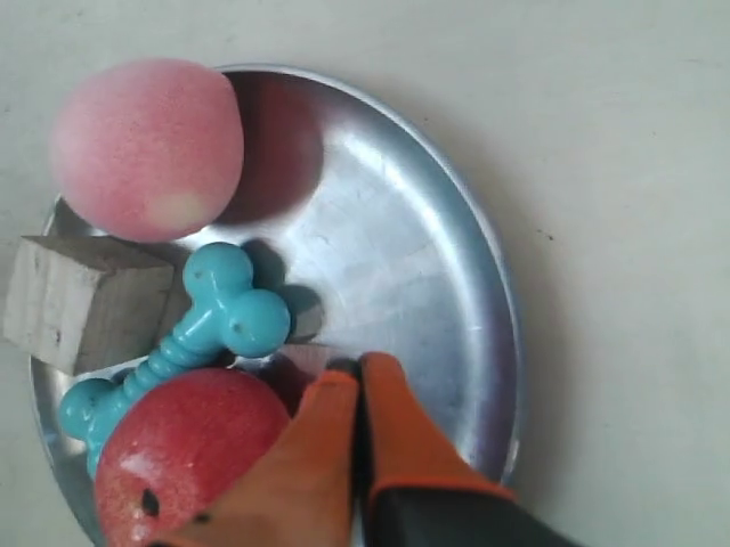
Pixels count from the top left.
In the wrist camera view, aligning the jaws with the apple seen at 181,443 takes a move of 6.5 cm to the left and 6.6 cm down.
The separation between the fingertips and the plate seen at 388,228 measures 12.8 cm.
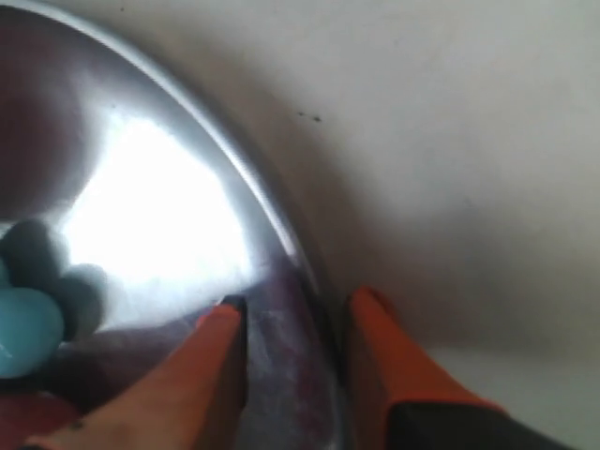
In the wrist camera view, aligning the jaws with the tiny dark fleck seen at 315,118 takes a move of 0.6 cm to the right and 4.9 cm up.
